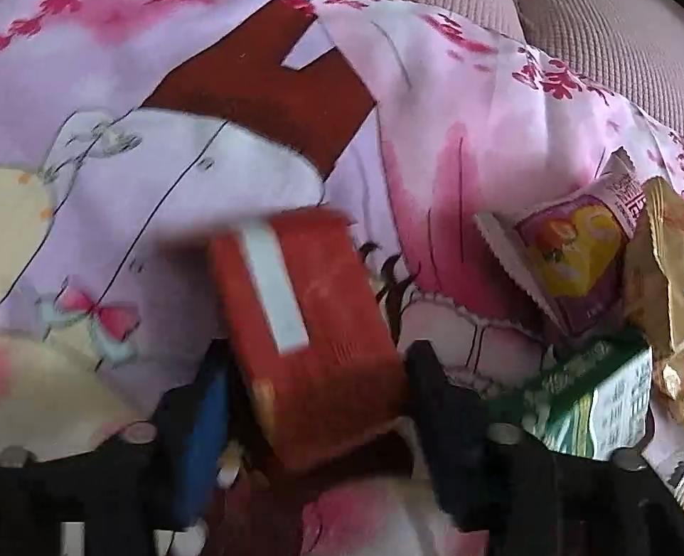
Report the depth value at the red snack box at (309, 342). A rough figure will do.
Around 11cm
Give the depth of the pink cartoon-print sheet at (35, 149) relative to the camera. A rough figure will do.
Around 13cm
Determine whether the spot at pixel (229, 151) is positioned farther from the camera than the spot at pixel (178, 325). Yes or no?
Yes
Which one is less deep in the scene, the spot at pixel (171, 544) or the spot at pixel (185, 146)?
The spot at pixel (171, 544)
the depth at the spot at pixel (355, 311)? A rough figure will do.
Around 12cm
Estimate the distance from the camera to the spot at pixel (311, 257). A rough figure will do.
Around 12cm
